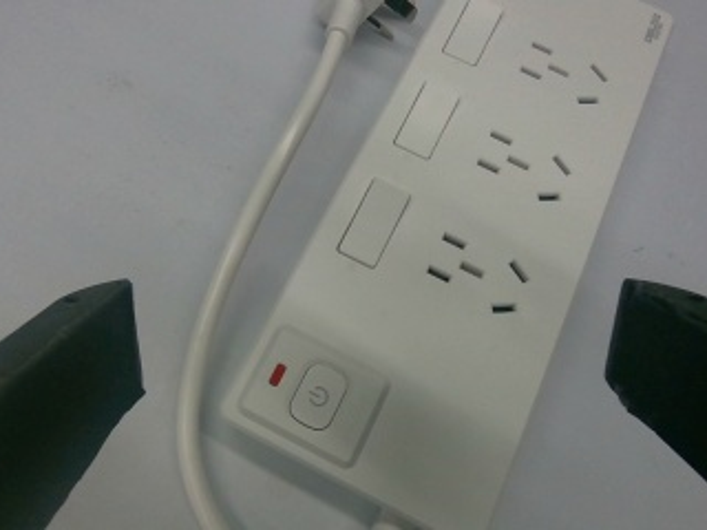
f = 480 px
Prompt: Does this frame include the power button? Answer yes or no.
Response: yes

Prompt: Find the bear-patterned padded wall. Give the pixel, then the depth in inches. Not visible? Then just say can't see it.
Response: can't see it

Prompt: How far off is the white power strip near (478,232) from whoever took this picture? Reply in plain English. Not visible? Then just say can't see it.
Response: Roughly 6.2 in from the viewpoint.

